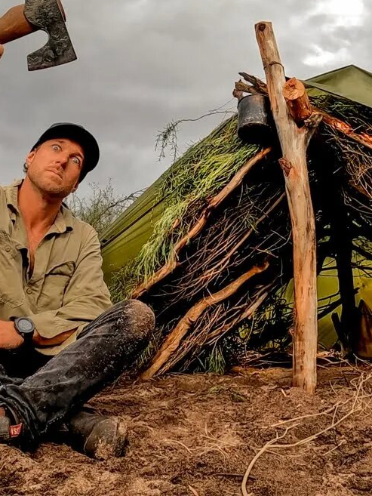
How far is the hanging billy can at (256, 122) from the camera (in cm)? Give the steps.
Endpoints: (256, 93), (256, 144)
Real span ~ 28.0 cm
Apparent span = 144 - 93 = 51 px
Focal length ~ 630 px
Distance from the camera = focal length * real span / apparent span = 630 * 28.0 / 51 = 345.9 cm
